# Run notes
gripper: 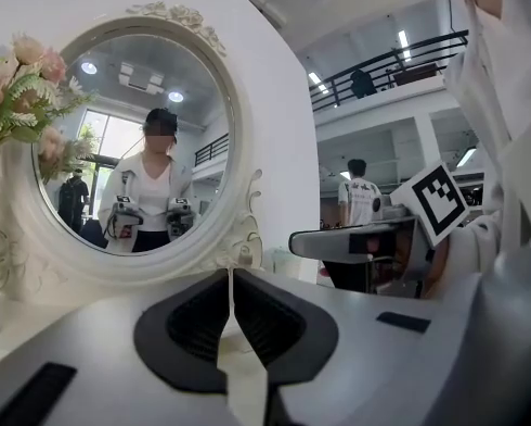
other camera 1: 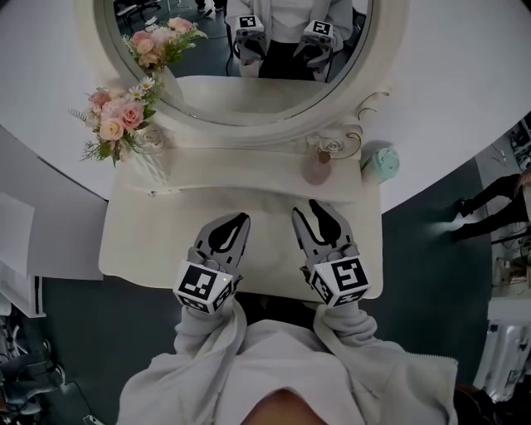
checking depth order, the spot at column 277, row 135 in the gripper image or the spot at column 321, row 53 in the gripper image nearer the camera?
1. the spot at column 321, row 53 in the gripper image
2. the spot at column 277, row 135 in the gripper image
2. the spot at column 277, row 135 in the gripper image
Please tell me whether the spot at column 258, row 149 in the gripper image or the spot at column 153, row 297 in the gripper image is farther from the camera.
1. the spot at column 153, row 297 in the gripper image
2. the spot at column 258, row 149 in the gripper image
2. the spot at column 258, row 149 in the gripper image
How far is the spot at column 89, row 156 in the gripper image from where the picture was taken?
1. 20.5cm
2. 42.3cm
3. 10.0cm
1. 20.5cm
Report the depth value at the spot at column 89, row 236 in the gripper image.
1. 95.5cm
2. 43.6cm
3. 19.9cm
3. 19.9cm
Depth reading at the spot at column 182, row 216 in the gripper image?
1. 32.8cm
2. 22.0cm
1. 32.8cm
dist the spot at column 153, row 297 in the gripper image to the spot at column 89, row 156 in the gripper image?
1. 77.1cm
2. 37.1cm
2. 37.1cm
